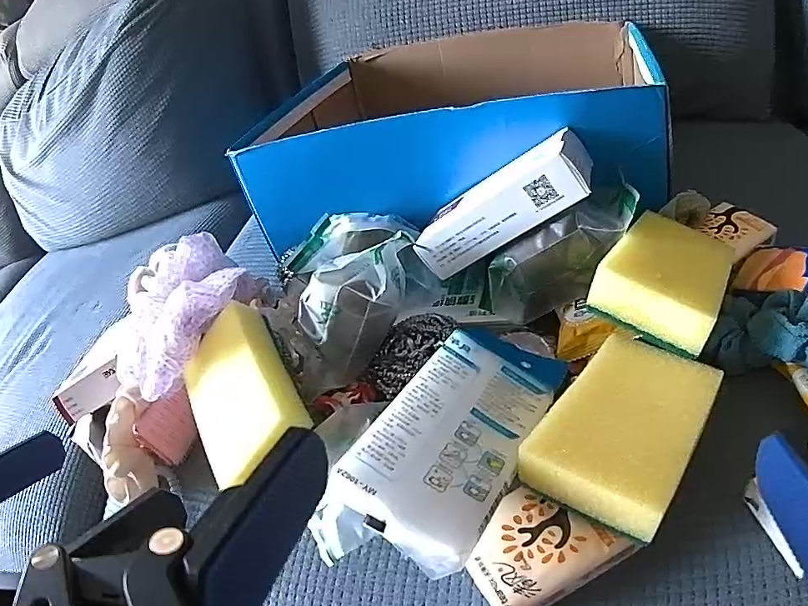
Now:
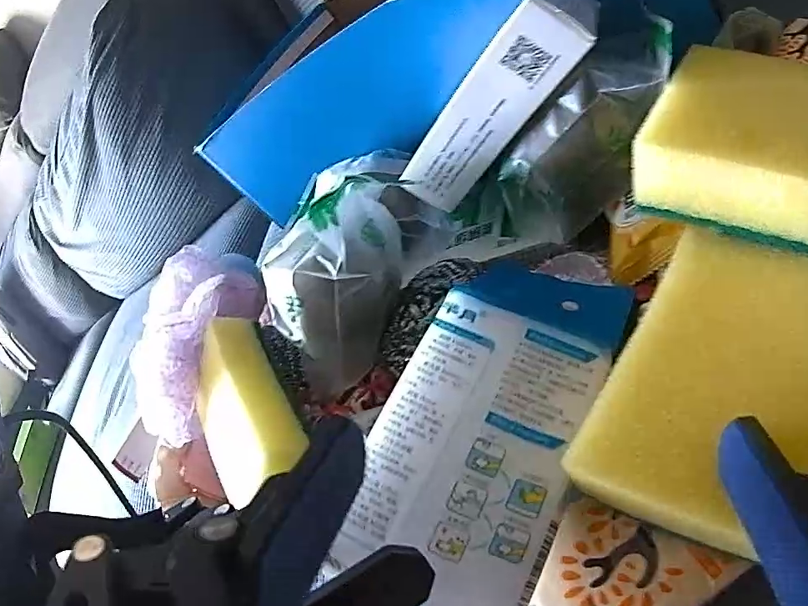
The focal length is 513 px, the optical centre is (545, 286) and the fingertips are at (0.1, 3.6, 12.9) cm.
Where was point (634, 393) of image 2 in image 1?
[570, 416]
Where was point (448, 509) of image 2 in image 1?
[440, 459]
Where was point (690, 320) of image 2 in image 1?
[607, 383]
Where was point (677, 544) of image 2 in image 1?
[584, 522]
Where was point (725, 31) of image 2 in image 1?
[671, 205]
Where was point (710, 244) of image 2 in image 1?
[627, 343]
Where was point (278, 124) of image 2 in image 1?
[310, 164]
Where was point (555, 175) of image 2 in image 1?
[531, 275]
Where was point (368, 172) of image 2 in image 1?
[387, 229]
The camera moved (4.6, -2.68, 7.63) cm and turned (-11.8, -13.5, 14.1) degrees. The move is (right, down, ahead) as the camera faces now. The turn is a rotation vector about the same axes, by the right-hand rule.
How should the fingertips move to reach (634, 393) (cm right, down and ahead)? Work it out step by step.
In image 1: (570, 416)
Lens distortion: small
With the camera's turn undone = (570, 416) rotated by (11.8, 13.5, -14.1) degrees = (711, 286)
Parallax in y = 286 - 393 = -107 px
Pixels from centre = 286 - 286 = 0 px
Depth = (focal length * move down - pixels from centre * move ahead) / parallax = (513 * (-2.68) - 0 * 7.63) / (-107) = (-1374.84 - 0) / (-107) = -1374.84 / (-107) = 12.8 cm
Right of the camera = (x - centre x) * depth / focal length = (634 - 545) * 12.8 / 513 = 2.2 cm
Down from the camera = (y - centre y) * depth / focal length = (393 - 286) * 12.8 / 513 = 2.7 cm
Offset = (right, down, depth) - fingertips = (2.2, 2.7, 12.8) - (0.1, 3.6, 12.9) = (2.1, -0.9, -0.1) cm
Between the fingers? maybe
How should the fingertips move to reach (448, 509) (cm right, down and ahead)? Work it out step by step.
In image 1: (440, 459)
Lens distortion: large, but it has little effect on this depth
With the camera's turn undone = (440, 459) rotated by (11.8, 13.5, -14.1) degrees = (593, 351)
Parallax in y = 351 - 509 = -158 px
Pixels from centre = 351 - 286 = 65 px
Depth = (focal length * move down - pixels from centre * move ahead) / parallax = (513 * (-2.68) - 65 * 7.63) / (-158) = (-1374.84 - 495.95) / (-158) = -1870.79 / (-158) = 11.8 cm
Right of the camera ≈ -2.4 cm
Down from the camera ≈ 5.6 cm
Offset = (right, down, depth) - fingertips = (-2.4, 5.6, 11.8) - (0.1, 3.6, 12.9) = (-2.5, 2.0, -1.1) cm
Between the fingers? maybe
